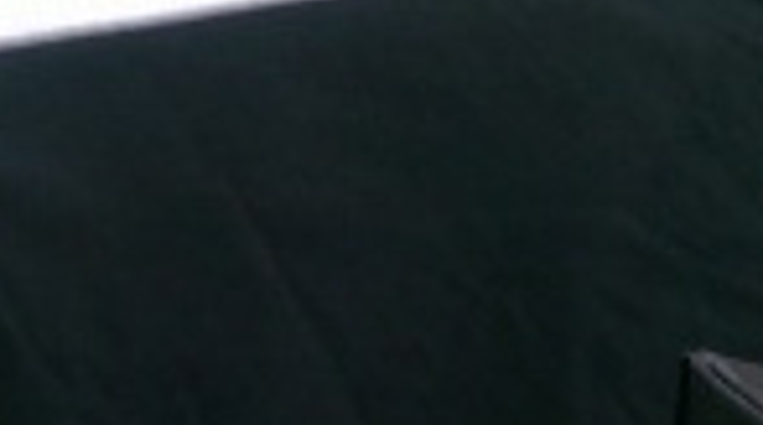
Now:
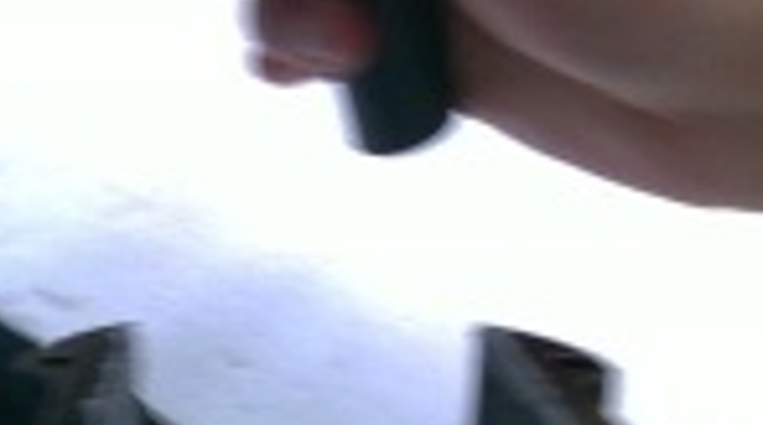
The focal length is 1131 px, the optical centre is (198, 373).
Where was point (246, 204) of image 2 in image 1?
out of view
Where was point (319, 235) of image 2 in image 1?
out of view
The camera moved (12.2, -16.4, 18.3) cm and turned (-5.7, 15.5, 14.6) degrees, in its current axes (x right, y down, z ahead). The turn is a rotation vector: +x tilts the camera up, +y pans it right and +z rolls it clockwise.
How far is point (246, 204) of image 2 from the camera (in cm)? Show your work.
Same point in image 1: out of view, so can't triangulate
Estimated depth ≈ 29.7 cm
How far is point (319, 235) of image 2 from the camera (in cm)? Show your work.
Same point in image 1: out of view, so can't triangulate
Estimated depth ≈ 29.5 cm
